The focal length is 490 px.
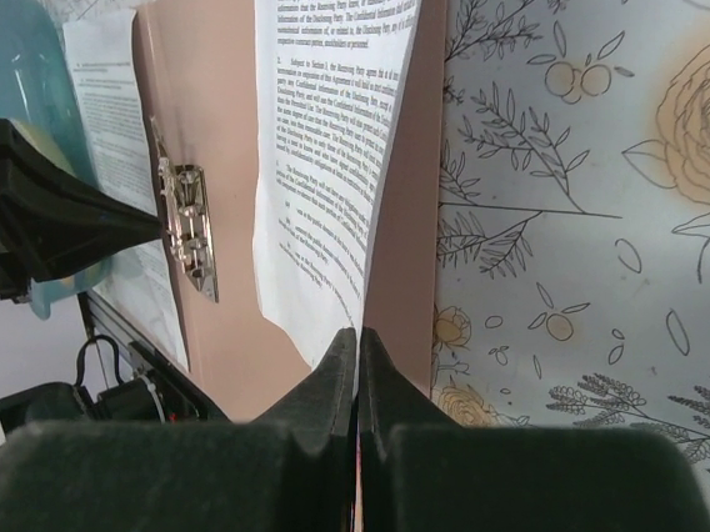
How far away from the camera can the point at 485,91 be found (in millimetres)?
158

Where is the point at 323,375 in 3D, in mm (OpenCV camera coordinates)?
(-7, 23, 101)

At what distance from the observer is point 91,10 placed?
417 mm

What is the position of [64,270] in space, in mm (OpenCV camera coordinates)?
(-200, 3, 338)

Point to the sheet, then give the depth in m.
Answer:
(325, 131), 0.183 m

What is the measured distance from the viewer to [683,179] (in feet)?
0.403

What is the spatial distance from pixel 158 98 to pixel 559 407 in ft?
1.083

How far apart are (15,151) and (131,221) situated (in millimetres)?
83

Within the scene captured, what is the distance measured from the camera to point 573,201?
145 millimetres

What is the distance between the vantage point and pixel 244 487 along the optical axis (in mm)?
31

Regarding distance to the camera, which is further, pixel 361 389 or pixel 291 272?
pixel 291 272

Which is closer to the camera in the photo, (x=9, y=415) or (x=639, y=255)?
(x=639, y=255)

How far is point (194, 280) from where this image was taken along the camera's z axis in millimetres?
383

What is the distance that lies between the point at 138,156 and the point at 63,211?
0.131m

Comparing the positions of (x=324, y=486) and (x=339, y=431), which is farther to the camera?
(x=339, y=431)

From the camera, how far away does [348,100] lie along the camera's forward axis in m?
0.169

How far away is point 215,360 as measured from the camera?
39.8cm

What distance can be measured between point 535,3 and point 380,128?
56 mm
